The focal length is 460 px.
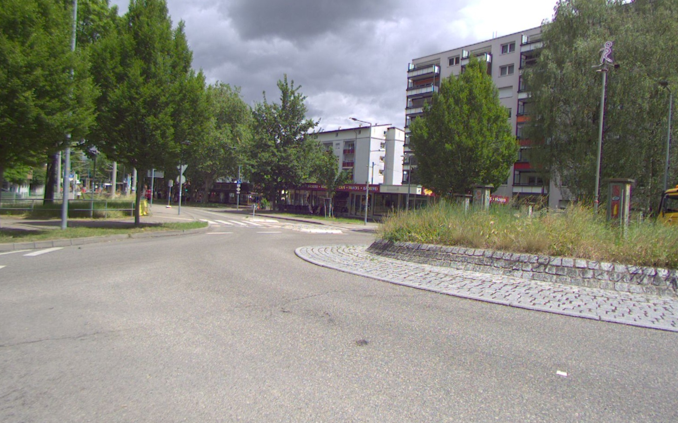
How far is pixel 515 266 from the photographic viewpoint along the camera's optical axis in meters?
8.30

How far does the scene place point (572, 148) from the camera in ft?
99.6

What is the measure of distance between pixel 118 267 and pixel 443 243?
6.36m

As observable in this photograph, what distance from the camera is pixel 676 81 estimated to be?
26087 millimetres

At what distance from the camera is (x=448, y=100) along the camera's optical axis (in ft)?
89.7

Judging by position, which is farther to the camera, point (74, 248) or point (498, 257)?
point (74, 248)

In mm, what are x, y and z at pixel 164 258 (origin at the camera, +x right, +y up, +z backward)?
(-3685, -962, -9423)

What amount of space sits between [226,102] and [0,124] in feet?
214

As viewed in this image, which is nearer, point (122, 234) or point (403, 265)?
point (403, 265)

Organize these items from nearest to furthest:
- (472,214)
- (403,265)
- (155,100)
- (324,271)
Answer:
1. (324,271)
2. (403,265)
3. (472,214)
4. (155,100)

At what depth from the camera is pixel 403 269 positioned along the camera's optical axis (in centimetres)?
834

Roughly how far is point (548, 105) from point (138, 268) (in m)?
33.4

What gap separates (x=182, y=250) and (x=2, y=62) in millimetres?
6193

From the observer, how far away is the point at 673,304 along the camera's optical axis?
6530 mm

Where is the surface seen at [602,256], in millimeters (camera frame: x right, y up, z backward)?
(4357, -705, -8024)

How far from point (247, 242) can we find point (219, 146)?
58759mm

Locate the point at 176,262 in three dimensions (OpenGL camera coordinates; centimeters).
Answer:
(-324, -98, -893)

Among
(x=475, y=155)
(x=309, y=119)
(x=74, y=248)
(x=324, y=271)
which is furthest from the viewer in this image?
(x=309, y=119)

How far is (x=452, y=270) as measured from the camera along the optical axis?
335 inches

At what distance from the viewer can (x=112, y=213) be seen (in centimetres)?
2398

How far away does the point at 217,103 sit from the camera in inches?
2931

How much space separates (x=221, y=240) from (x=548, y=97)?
31388 millimetres

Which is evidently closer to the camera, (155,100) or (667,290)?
(667,290)
